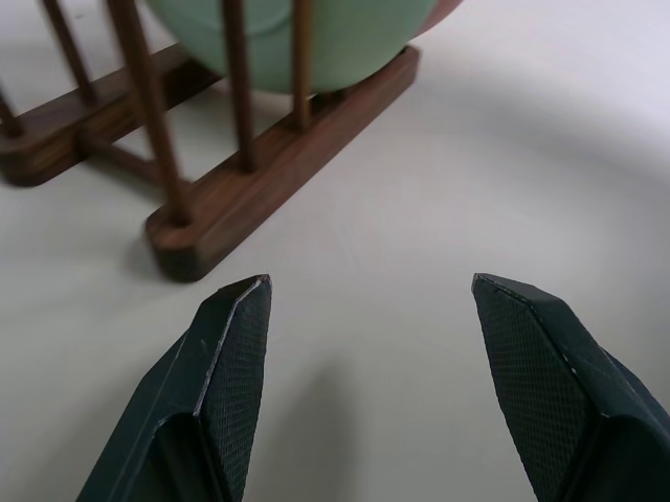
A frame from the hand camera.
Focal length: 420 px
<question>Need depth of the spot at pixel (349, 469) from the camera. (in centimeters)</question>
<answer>11.4 centimetres</answer>
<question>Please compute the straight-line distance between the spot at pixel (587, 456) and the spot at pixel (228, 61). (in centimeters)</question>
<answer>14.5 centimetres</answer>
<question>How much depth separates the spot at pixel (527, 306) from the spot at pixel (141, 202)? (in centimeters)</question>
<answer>10.5 centimetres</answer>
